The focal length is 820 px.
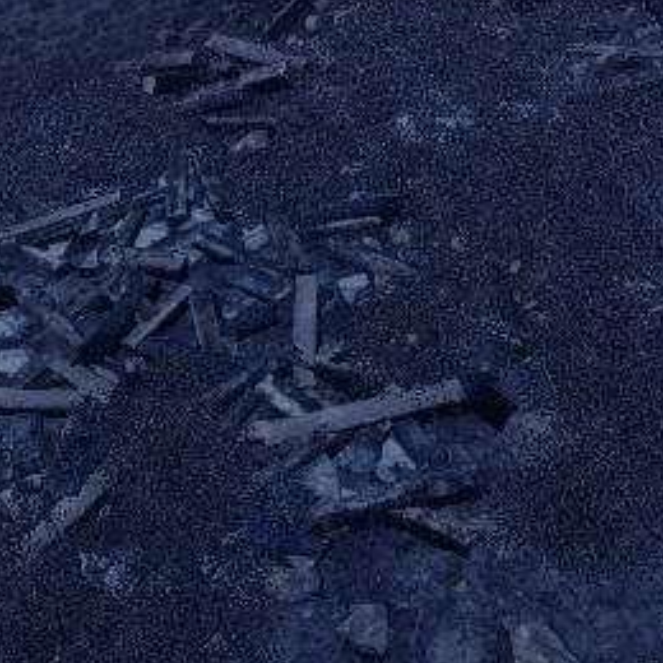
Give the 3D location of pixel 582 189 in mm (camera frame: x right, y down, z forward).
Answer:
(2148, -1245, 7250)

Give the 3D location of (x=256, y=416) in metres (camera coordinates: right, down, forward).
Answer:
(-0.59, 0.63, 6.11)

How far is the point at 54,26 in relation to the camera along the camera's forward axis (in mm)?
10632

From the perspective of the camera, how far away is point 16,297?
7839 millimetres

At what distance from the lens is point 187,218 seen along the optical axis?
8244 mm

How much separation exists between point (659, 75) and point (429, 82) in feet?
7.70

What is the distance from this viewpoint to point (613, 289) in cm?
614

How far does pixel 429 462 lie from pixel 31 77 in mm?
8366

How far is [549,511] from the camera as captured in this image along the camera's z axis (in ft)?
16.9

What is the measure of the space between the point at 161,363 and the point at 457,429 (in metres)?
2.28

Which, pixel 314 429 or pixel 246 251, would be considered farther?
pixel 246 251

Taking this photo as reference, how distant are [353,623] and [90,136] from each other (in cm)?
702

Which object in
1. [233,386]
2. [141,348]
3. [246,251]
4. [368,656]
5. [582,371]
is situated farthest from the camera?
[246,251]

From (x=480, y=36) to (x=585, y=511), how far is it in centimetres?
606

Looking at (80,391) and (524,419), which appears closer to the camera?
(524,419)

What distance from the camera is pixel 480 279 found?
642 centimetres

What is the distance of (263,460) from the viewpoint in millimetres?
5616

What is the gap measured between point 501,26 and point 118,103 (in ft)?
15.5

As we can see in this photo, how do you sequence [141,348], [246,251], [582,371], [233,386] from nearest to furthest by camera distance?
[582,371]
[233,386]
[141,348]
[246,251]

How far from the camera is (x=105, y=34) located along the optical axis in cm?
1096

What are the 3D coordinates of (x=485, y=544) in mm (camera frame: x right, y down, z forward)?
(935, 1317, 5231)

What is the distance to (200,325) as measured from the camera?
6.95 m
